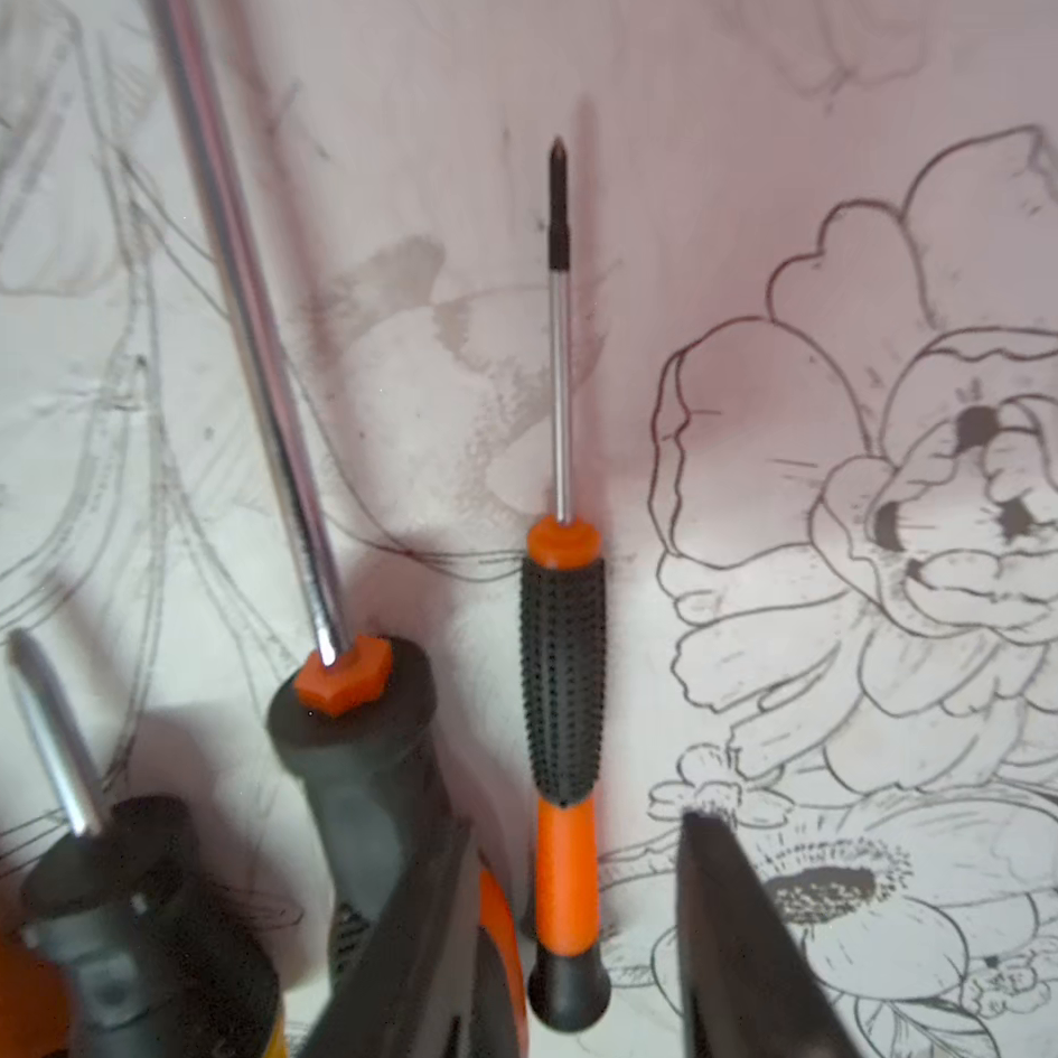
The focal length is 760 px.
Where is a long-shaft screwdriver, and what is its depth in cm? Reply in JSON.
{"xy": [561, 569], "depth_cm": 11.0}
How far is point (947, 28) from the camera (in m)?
0.095
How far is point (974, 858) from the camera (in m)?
0.145
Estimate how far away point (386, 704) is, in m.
0.111
